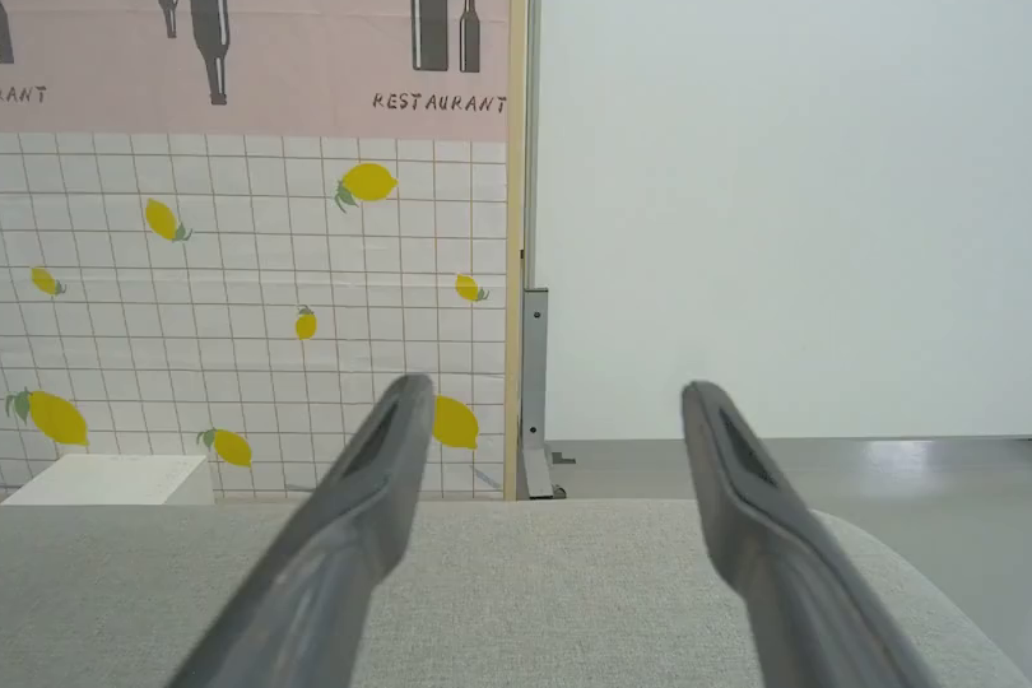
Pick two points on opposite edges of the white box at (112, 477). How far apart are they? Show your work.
True span ≈ 23.7 cm
Edges: (35, 477), (210, 477)
Span in the image = 210 - 35 = 175 px
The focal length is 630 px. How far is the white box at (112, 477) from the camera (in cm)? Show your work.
Distance from the camera = focal length · true span / span in the image = 630 · 23.7 / 175 = 85.3 cm
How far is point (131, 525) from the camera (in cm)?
42.5
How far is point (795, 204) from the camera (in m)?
1.060
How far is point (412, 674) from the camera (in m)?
0.305
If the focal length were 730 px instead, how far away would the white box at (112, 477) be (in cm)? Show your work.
Distance from the camera = focal length · true span / span in the image = 730 · 23.7 / 175 = 98.9 cm
